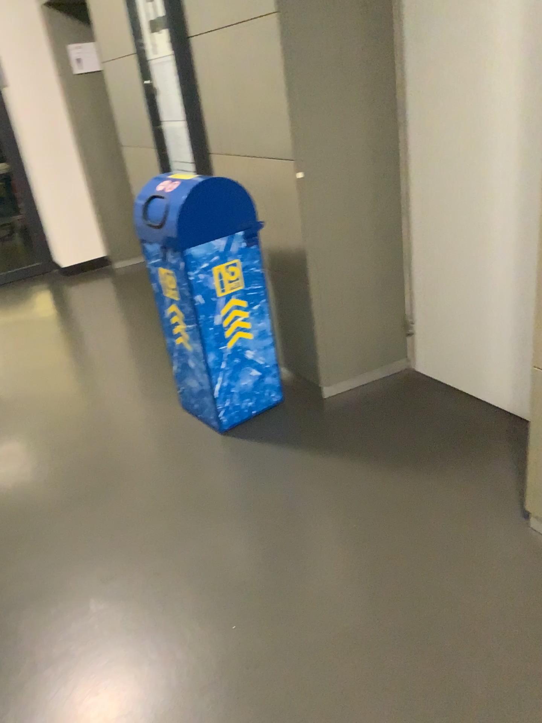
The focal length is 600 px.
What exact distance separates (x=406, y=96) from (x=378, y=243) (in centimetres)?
60

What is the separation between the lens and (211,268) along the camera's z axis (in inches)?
95.2

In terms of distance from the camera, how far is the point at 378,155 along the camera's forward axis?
97.9 inches

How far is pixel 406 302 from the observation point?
9.17ft

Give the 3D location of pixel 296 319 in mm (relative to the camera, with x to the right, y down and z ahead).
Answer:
(122, -157, 2740)

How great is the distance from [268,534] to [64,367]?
6.72ft

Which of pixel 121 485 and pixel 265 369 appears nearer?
pixel 121 485

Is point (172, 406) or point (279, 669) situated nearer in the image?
point (279, 669)

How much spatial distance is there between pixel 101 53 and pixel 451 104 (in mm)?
2481

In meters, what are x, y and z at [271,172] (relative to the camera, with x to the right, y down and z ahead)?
(0.01, -0.79, 2.61)

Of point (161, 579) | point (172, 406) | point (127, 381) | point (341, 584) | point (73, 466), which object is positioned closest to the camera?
point (341, 584)

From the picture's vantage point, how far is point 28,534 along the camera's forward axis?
2.24 metres

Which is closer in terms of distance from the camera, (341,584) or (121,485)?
(341,584)

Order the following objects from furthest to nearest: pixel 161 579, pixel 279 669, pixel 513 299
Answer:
1. pixel 513 299
2. pixel 161 579
3. pixel 279 669

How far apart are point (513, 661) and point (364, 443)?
42.2 inches

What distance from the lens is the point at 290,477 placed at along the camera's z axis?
2338mm

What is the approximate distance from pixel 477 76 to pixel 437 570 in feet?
5.46

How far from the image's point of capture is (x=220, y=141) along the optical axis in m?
2.88

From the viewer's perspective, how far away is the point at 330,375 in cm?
280

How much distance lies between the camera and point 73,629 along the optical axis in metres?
1.80

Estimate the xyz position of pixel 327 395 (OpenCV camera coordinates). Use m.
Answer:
(0.27, 0.20, 2.82)

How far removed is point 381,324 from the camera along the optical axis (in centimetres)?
280

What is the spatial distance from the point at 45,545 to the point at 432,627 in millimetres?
1361
